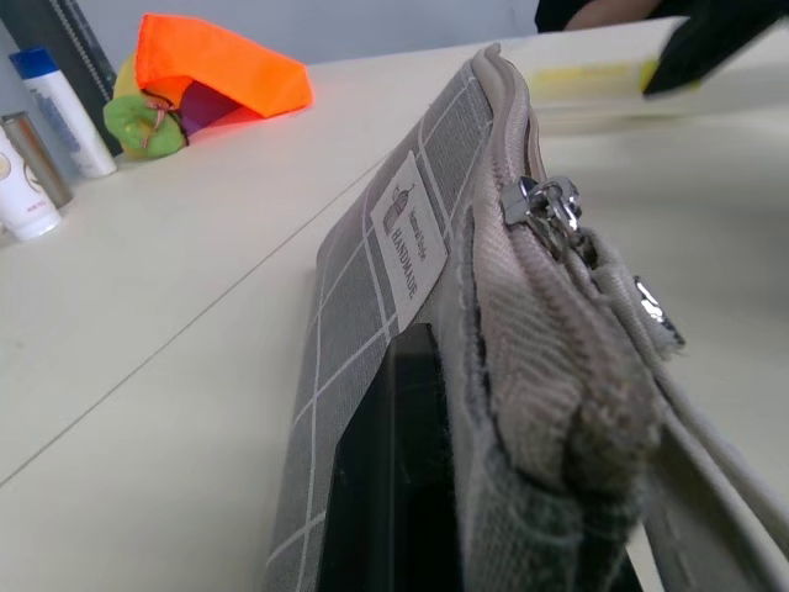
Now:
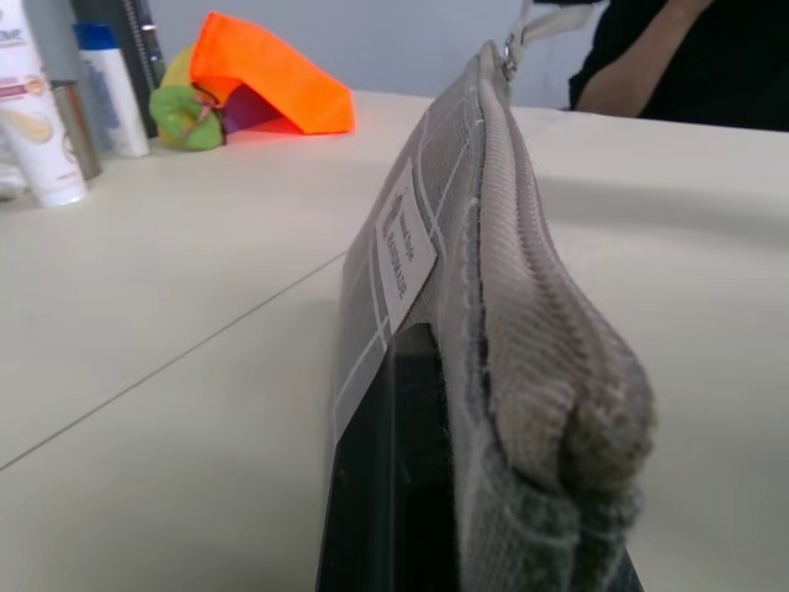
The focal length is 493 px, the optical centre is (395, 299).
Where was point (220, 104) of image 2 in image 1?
[174, 105]
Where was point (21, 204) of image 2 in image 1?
[2, 242]
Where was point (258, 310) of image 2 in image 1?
[232, 294]
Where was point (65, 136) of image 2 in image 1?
[25, 167]
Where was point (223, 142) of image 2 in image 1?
[186, 143]
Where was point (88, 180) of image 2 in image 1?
[60, 208]
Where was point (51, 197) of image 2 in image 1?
[25, 231]
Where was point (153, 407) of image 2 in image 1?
[140, 405]
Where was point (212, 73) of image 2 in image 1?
[158, 75]
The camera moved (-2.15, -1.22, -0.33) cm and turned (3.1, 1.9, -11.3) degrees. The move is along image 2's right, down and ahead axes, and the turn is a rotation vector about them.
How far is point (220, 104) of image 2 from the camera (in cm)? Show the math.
Match in image 1: (174, 105)
Lens distortion: small
Without the rotation = (174, 105) rotated by (-3.1, -1.9, 11.3) degrees = (199, 92)
Shift in x = 199 − 220 = -21 px
Pixels from centre = 199 − 395 = -196 px
Depth = (focal length × move right − pixels from centre × move ahead) / shift = (493 × (-2.15) − (-196) × (-0.33)) / (-21) = (-1059.95 − 64.68) / (-21) = -1124.63 / (-21) = 53.6 cm
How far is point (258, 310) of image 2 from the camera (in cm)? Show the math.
Match in image 1: (232, 294)
Lens distortion: small
Without the rotation = (232, 294) rotated by (-3.1, -1.9, 11.3) degrees = (215, 287)
Shift in x = 215 − 258 = -43 px
Pixels from centre = 215 − 395 = -180 px
Depth = (focal length × move right − pixels from centre × move ahead) / shift = (493 × (-2.15) − (-180) × (-0.33)) / (-43) = (-1059.95 − 59.4) / (-43) = -1119.35 / (-43) = 26.0 cm
